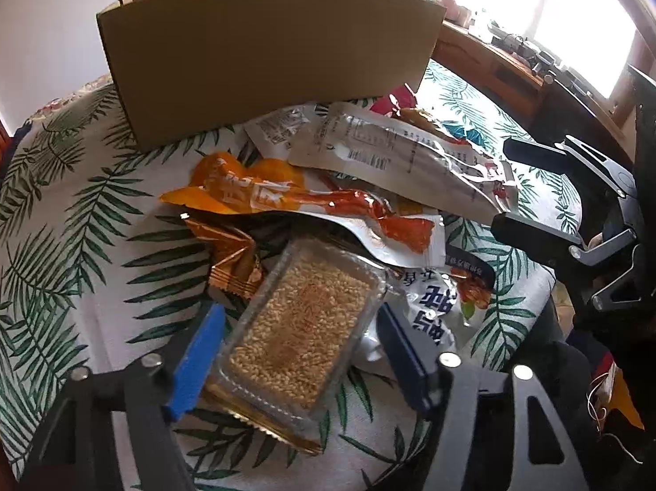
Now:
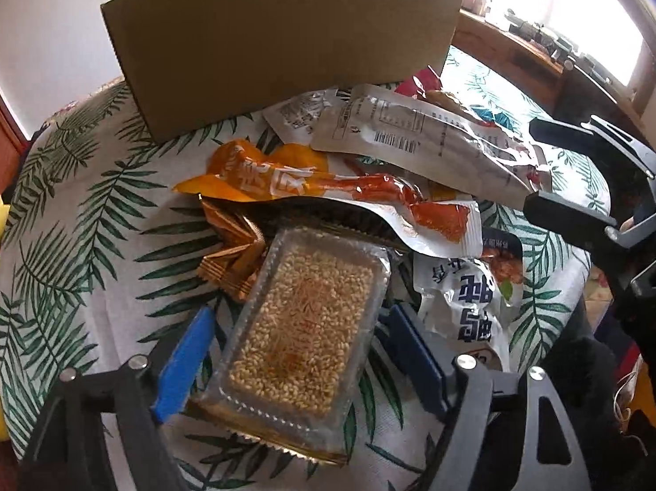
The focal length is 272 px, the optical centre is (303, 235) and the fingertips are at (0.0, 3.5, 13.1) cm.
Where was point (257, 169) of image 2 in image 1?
[238, 183]
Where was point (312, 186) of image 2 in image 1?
[289, 200]
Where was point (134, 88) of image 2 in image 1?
[123, 97]
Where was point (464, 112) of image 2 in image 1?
[435, 130]
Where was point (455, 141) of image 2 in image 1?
[424, 159]
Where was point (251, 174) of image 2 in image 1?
[233, 187]
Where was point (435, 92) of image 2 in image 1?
[409, 110]
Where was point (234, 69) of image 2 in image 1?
[220, 83]
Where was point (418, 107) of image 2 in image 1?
[390, 126]
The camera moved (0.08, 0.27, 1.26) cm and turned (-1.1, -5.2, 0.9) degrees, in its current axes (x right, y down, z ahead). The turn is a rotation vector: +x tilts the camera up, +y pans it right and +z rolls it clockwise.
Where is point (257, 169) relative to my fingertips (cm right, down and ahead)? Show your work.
Match in image 1: (238, 183)
Lens distortion: small
Corrected for the turn = (238, 183) rotated by (1.1, 5.2, -0.9) degrees = (263, 179)
Disparity in y = 179 - 169 = 10 px
Pixels from centre = 179 - 235 = -56 px
Depth = (focal length * move down - pixels from centre * move ahead) / disparity = (272 * 0.27 - (-56) * 1.26) / 10 = (73.44 - (-70.56)) / 10 = 144 / 10 = 14.4 cm
Right of the camera = (x - centre x) * depth / focal length = (257 - 303) * 14.4 / 272 = -2.4 cm
Down from the camera = (y - centre y) * depth / focal length = (169 - 235) * 14.4 / 272 = -3.5 cm
Offset = (right, down, depth) - fingertips = (-2.4, -3.5, 14.4) - (0.0, 3.5, 13.1) = (-2.4, -7.0, 1.3) cm
Is that point where the fingertips would close? no
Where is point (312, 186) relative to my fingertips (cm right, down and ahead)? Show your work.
Match in image 1: (289, 200)
Lens distortion: small
Corrected for the turn = (289, 200) rotated by (1.1, 5.2, -0.9) degrees = (313, 195)
Disparity in y = 195 - 186 = 9 px, too small to triangulate
Estimated depth: about 13.4 cm
Right of the camera = (x - centre x) * depth / focal length = (312 - 303) * 13.4 / 272 = 0.4 cm
Down from the camera = (y - centre y) * depth / focal length = (186 - 235) * 13.4 / 272 = -2.4 cm
Offset = (right, down, depth) - fingertips = (0.4, -2.4, 13.4) - (0.0, 3.5, 13.1) = (0.4, -5.9, 0.3) cm
Is that point where the fingertips would close? no
